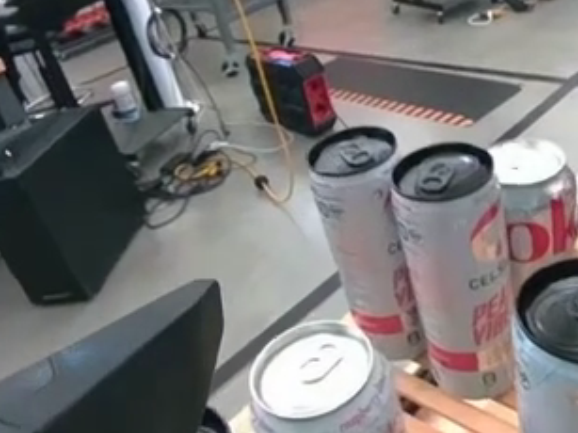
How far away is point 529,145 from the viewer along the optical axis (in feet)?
1.205

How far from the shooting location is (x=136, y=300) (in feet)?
7.832

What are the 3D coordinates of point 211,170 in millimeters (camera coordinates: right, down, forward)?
(-373, -232, 3123)

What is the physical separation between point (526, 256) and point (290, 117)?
114.88 inches

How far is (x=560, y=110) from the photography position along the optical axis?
2.680 meters

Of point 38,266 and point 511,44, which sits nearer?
point 38,266

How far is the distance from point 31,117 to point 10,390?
2913 mm

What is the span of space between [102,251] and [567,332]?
98.16 inches

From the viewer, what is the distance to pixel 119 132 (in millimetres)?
3412

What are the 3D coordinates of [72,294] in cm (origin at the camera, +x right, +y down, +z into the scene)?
(-79.9, 29.2, 242.0)

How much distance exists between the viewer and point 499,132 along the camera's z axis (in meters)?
2.669

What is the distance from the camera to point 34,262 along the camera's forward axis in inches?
92.76

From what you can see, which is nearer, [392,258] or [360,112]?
[392,258]

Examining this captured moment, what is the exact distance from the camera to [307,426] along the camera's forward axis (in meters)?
0.243

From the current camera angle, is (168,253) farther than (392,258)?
Yes

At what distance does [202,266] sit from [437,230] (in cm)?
221.6

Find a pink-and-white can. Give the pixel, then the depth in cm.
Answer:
(328, 403), 24.5 cm

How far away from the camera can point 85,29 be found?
5.194 metres
